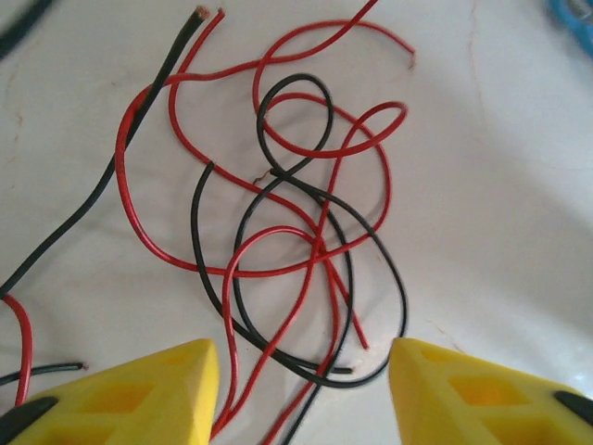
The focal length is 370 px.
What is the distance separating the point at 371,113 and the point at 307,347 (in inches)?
5.41

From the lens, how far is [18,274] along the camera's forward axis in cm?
15.1

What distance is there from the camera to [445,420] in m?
0.060

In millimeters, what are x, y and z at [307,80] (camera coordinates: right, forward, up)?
(6, 209, 81)

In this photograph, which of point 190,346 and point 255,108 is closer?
point 190,346

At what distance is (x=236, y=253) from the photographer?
17.0cm

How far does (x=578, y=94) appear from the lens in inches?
10.95

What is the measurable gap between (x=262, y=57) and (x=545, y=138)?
0.209 meters

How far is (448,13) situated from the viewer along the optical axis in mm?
251

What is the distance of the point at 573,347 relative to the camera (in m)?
0.238

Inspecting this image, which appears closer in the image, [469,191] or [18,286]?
[18,286]

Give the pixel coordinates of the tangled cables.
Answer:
(278,176)

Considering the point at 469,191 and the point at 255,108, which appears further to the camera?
the point at 469,191

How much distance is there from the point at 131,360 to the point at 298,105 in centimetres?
15.4

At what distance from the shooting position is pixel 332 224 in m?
0.200

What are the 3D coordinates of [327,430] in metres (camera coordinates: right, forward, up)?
(0.015, 0.182, -0.105)

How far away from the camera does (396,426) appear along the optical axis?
0.634 ft
